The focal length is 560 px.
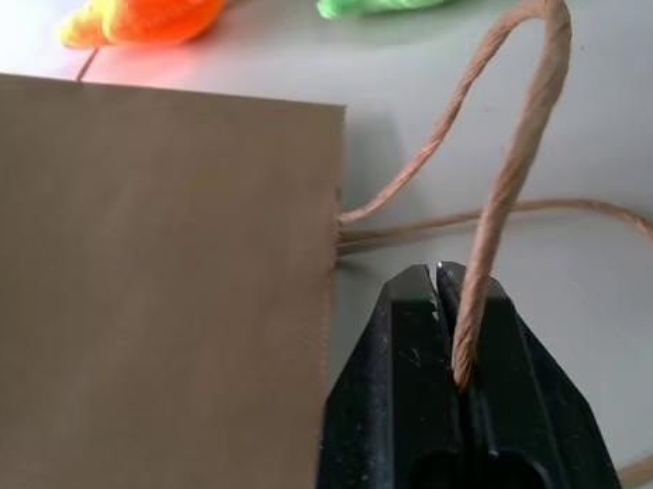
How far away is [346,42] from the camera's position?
241 millimetres

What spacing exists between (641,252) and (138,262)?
141mm

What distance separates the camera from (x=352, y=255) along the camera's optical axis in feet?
0.536

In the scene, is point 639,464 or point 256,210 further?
point 256,210

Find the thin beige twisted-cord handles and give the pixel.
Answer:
(511, 163)

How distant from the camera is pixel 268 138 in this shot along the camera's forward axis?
0.205 m

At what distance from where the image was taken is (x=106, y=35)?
275 millimetres

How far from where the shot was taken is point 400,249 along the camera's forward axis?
159 mm

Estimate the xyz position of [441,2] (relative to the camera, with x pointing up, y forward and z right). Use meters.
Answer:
(0.107, 0.239, 0.050)

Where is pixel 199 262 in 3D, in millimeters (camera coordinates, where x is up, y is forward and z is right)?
(-5, 171, -38)

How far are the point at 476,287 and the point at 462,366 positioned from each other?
1.3cm

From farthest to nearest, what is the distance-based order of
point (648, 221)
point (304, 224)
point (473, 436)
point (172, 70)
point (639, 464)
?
point (172, 70), point (304, 224), point (648, 221), point (639, 464), point (473, 436)

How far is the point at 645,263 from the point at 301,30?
0.187m

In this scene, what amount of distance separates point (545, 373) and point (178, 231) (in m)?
0.137

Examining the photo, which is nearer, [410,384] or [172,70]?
[410,384]

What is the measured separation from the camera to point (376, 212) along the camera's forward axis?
0.169 meters

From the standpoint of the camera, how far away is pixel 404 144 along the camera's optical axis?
0.184 metres

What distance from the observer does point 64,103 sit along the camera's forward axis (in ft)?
0.704
